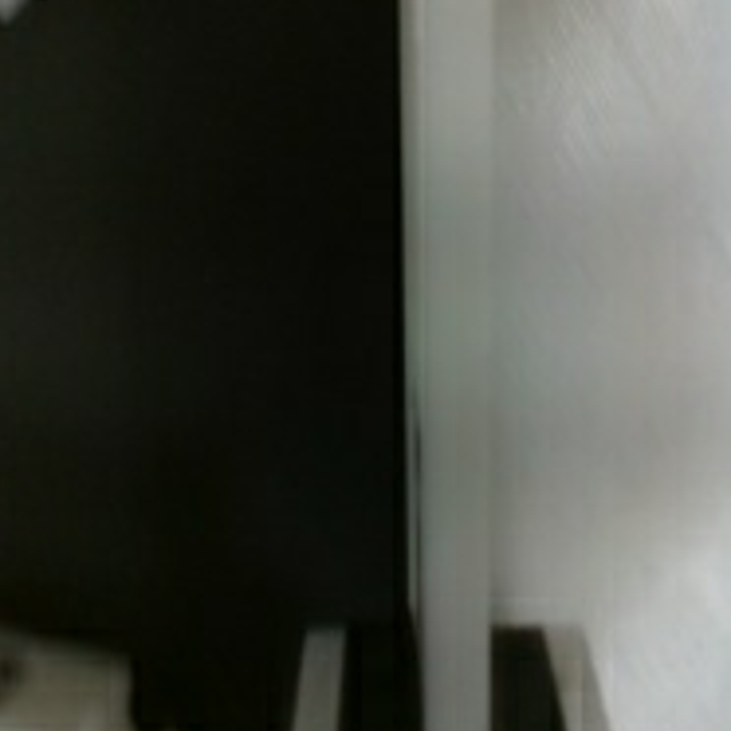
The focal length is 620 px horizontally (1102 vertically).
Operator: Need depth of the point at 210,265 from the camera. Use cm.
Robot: 14.4 cm
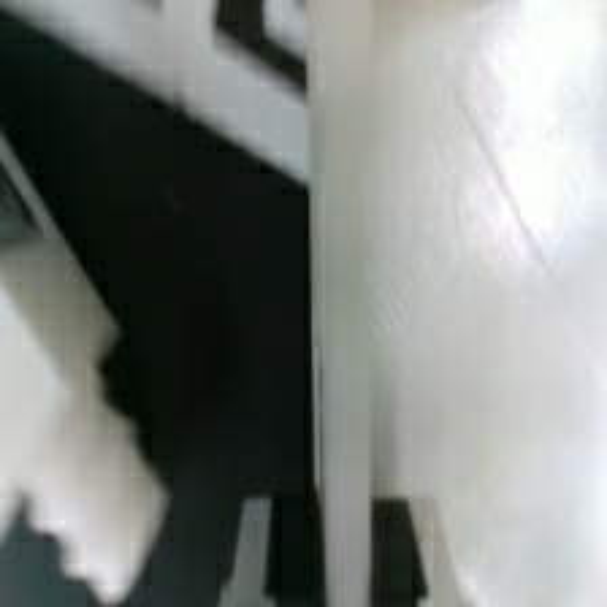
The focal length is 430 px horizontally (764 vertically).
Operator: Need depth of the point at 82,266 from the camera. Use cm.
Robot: 11.6 cm
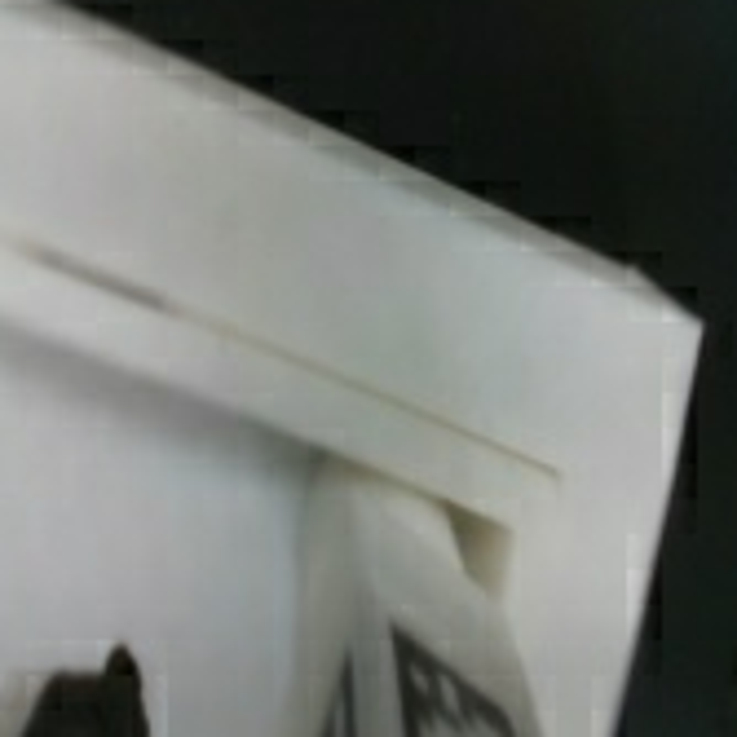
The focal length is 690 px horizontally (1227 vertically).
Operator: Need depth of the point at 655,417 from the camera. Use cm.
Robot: 12.2 cm
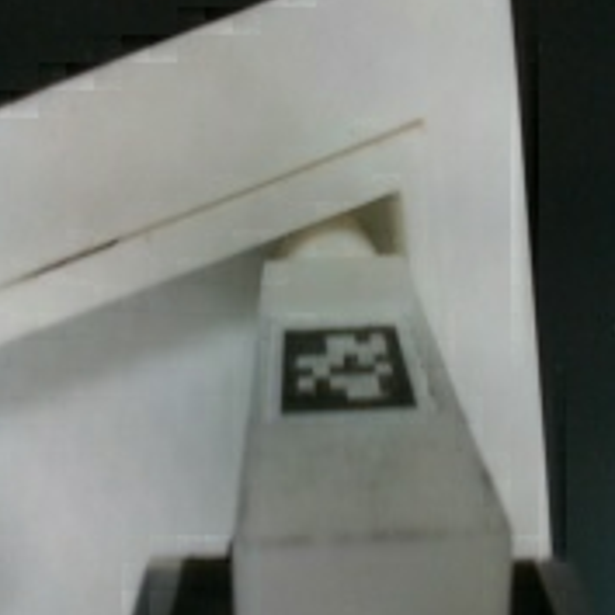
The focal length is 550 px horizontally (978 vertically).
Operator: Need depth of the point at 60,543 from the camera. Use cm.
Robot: 15.8 cm
